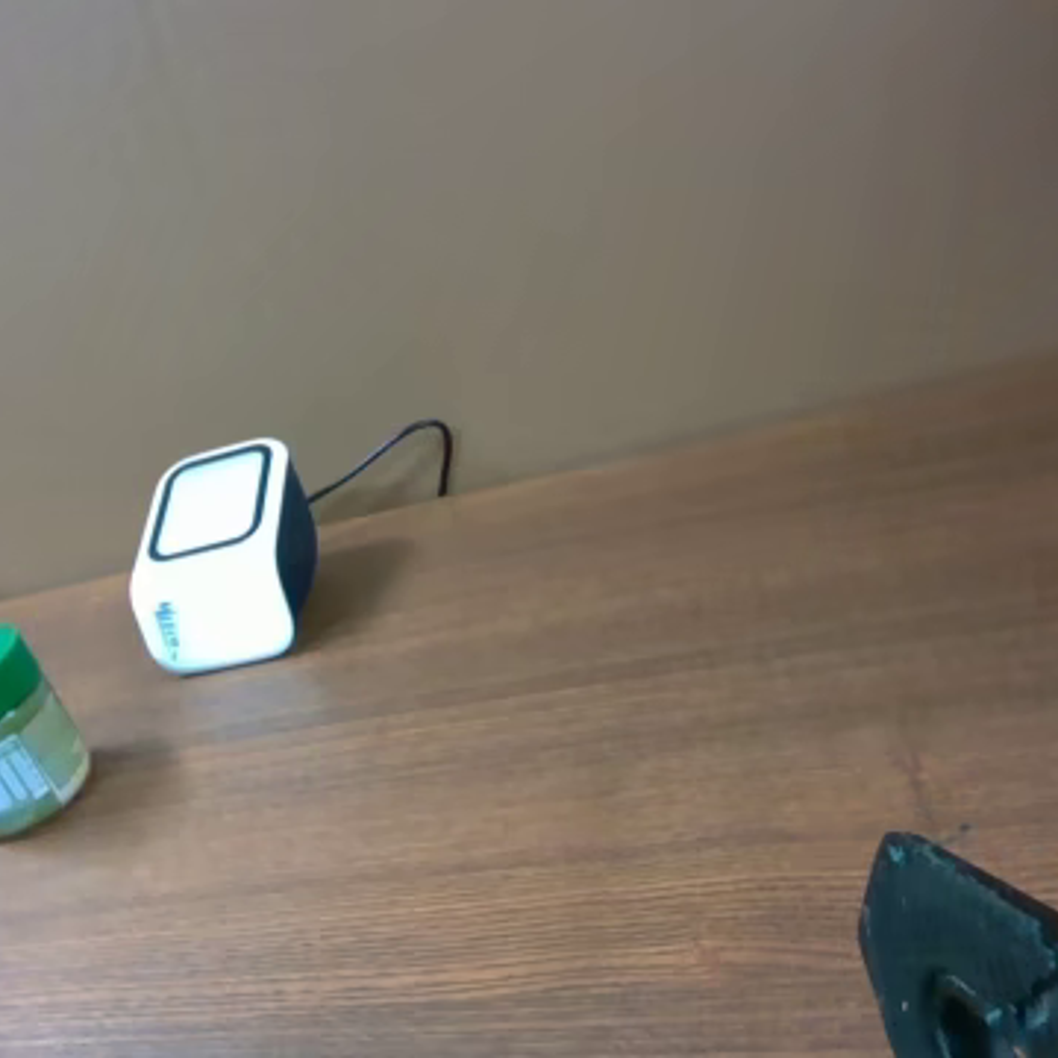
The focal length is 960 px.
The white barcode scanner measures 4.2 in across.
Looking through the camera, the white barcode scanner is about 20.6 in away.
